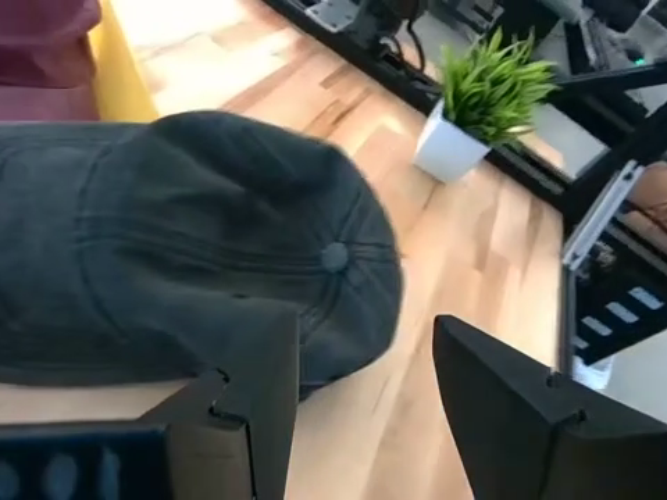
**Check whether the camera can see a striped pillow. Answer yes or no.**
no

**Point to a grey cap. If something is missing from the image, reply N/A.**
x=134, y=250

